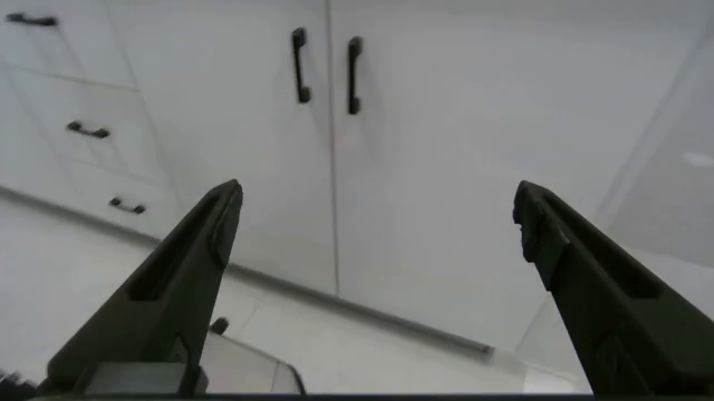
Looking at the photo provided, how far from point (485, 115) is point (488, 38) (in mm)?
90

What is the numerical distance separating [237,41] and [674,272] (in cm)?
67.5

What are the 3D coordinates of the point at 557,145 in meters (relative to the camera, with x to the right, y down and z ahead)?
(0.247, -0.067, 0.432)

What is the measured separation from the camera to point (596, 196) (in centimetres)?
45.0

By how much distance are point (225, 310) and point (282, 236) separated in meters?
0.31

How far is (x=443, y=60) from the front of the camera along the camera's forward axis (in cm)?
42.4

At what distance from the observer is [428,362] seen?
0.80 meters

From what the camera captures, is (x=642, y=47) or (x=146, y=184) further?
(x=146, y=184)

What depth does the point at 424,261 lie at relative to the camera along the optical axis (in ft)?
2.11

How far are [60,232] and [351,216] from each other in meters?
1.03

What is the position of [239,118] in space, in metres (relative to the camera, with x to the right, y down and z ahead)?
(-0.189, -0.138, 0.606)

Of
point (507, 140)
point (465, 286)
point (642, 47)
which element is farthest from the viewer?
point (465, 286)

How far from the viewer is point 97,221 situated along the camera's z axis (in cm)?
115.6

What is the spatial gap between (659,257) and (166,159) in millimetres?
856

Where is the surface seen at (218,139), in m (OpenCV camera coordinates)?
(-0.242, -0.111, 0.655)

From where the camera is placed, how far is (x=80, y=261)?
41.02 inches

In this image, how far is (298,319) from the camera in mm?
894

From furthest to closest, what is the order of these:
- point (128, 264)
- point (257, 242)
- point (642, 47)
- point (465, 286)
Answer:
point (128, 264) → point (257, 242) → point (465, 286) → point (642, 47)

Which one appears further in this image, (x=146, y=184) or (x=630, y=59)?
(x=146, y=184)

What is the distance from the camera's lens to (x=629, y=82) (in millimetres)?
366

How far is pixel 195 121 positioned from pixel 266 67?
0.21 metres

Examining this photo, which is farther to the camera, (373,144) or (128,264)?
(128,264)

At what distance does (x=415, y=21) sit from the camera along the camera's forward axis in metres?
0.41
